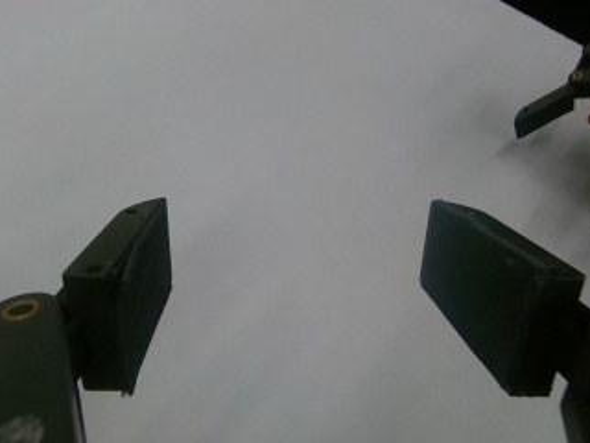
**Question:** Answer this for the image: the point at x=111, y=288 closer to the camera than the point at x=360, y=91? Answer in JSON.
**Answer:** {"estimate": true}

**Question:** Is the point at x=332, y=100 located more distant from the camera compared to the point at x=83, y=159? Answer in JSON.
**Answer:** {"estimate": true}

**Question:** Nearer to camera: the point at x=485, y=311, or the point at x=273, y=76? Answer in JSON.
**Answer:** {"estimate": "point at x=485, y=311"}

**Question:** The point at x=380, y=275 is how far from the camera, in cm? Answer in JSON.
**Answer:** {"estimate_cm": 23.1}

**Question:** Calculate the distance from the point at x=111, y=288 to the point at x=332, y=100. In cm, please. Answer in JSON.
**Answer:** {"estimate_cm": 26.2}

